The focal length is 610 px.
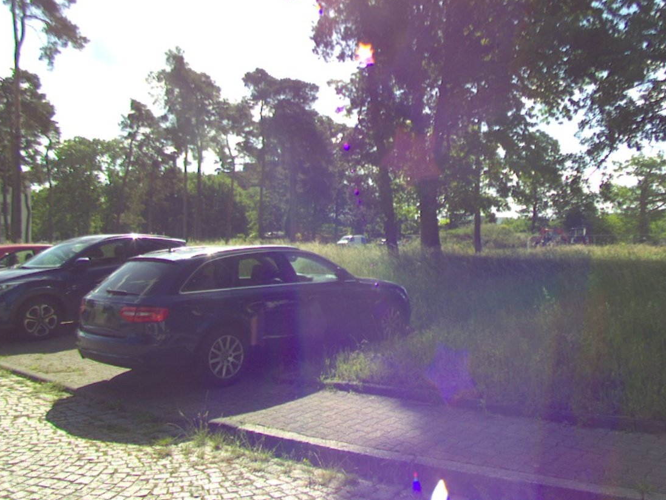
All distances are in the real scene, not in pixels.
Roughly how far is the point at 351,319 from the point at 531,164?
83.2 feet

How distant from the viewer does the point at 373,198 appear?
2828cm

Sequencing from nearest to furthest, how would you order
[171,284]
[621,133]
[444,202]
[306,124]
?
1. [171,284]
2. [621,133]
3. [444,202]
4. [306,124]

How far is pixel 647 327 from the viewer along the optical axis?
235 inches

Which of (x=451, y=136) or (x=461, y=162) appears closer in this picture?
(x=461, y=162)

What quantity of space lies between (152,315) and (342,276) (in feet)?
8.22

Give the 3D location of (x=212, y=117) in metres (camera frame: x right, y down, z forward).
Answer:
(-12.98, -13.93, 65.86)

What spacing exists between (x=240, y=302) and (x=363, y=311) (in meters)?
1.96

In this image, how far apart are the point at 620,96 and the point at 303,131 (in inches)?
1925

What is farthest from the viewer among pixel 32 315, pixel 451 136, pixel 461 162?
pixel 451 136

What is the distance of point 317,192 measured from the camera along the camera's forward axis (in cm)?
6449

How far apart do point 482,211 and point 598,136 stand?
642 inches

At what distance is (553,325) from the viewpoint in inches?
274

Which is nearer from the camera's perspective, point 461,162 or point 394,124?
point 394,124

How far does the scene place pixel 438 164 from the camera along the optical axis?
105 feet

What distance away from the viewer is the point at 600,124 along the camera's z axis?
18318mm

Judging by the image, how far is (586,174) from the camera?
19.7 meters

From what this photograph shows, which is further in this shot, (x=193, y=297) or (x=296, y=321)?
(x=296, y=321)

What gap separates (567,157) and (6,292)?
19.0m

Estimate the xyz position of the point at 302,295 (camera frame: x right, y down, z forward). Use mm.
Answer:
(-342, 518, 7170)

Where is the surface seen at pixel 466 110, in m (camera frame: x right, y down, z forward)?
(6.43, -6.47, 28.59)

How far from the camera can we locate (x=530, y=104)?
3121 cm

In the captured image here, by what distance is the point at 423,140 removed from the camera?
103 feet
